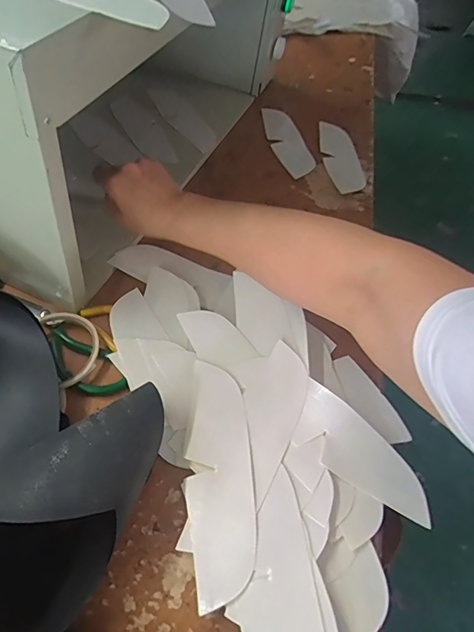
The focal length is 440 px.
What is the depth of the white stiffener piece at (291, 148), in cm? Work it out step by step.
Edge pixels: (266, 107), (304, 176)
Physical span ≈ 13.0 cm
Span in pixels = √((304 - 266)² + (176 - 107)²) = 79 px
Distance = focal length × physical span / span in pixels = 440 × 13.0 / 79 = 72.4 cm
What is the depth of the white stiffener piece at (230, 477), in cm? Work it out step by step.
Edge pixels: (203, 361), (223, 606)
Physical span ≈ 21.8 cm
Span in pixels = √((223 - 203)² + (606 - 361)²) = 246 px
Distance = focal length × physical span / span in pixels = 440 × 21.8 / 246 = 39.0 cm
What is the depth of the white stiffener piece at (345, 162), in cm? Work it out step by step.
Edge pixels: (323, 121), (350, 194)
Physical span ≈ 12.6 cm
Span in pixels = √((350 - 323)² + (194 - 121)²) = 78 px
Distance = focal length × physical span / span in pixels = 440 × 12.6 / 78 = 71.1 cm
